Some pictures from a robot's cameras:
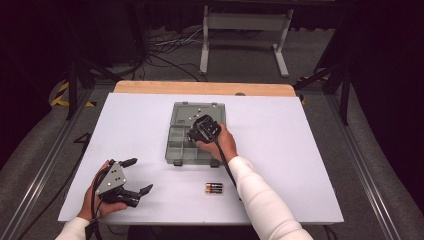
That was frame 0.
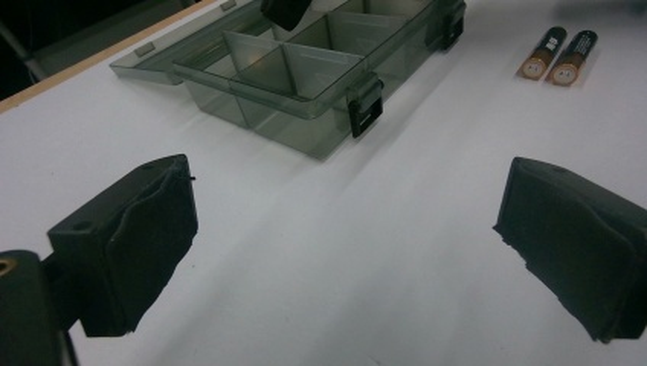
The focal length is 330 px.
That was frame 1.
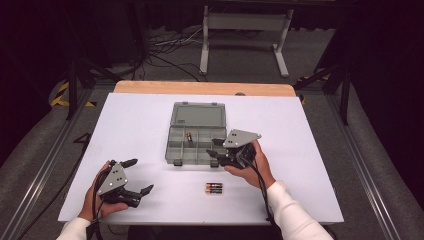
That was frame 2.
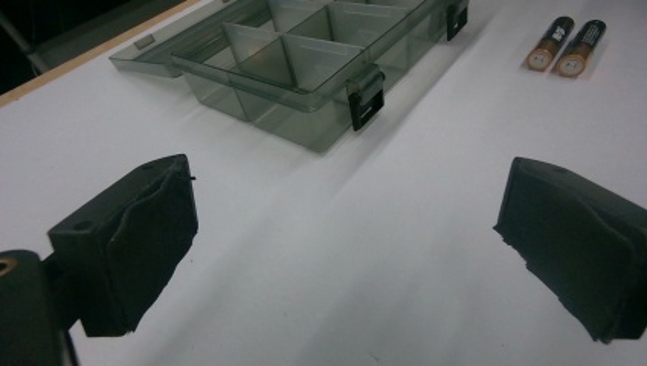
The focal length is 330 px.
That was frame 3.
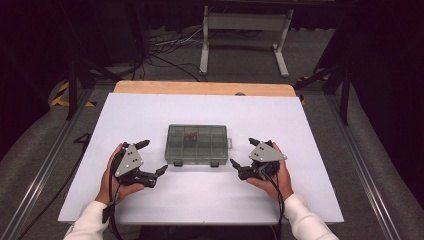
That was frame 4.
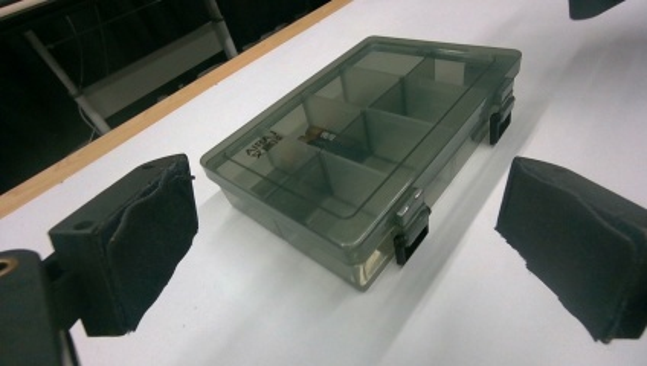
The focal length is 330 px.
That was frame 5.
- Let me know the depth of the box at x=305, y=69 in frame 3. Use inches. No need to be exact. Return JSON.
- {"value_in": 9}
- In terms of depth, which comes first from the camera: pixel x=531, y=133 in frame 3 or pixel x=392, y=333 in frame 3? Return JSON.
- {"value": "pixel x=392, y=333 in frame 3"}
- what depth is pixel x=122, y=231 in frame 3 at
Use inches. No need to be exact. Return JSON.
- {"value_in": 3}
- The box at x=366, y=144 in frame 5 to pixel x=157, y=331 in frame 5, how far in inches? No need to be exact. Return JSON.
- {"value_in": 7}
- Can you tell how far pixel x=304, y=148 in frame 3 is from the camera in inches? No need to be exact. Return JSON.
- {"value_in": 8}
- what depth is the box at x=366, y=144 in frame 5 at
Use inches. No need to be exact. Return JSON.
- {"value_in": 10}
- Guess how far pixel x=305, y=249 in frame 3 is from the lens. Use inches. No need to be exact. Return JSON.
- {"value_in": 6}
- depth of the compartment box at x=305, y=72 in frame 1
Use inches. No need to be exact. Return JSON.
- {"value_in": 9}
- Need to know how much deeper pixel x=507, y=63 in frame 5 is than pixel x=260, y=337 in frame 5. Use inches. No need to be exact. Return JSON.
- {"value_in": 2}
